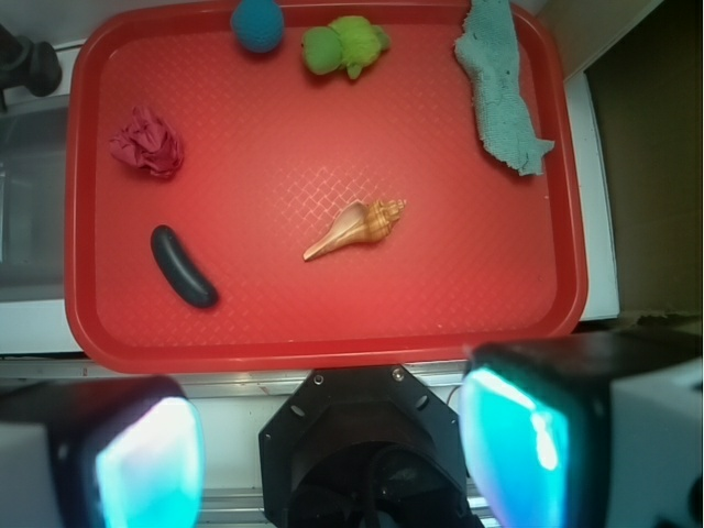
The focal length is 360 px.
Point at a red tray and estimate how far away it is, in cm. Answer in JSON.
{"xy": [330, 342], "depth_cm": 28.0}
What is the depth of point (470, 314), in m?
0.288
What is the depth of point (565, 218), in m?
0.285
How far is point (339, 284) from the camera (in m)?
0.287
